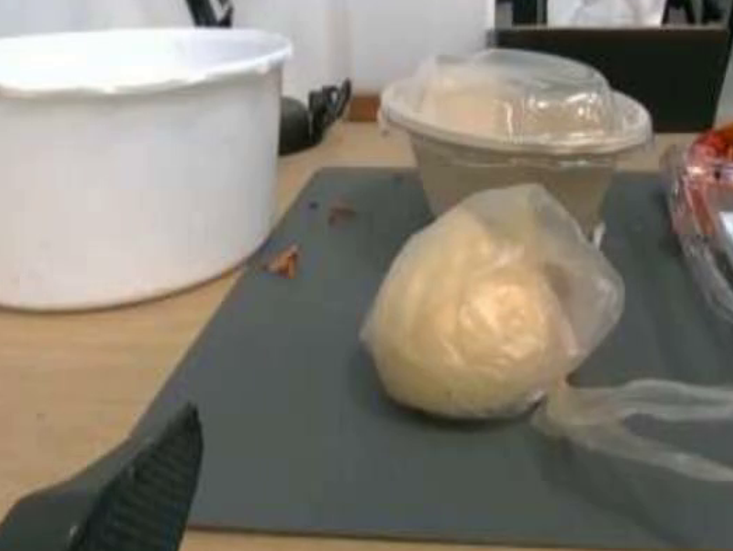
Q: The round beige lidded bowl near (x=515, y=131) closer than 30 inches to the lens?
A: yes
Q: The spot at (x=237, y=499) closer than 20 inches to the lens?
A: yes
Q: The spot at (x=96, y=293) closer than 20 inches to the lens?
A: yes
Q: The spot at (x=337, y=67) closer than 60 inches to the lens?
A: yes
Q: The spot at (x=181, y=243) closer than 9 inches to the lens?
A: no
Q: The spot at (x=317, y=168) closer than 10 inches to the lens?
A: no
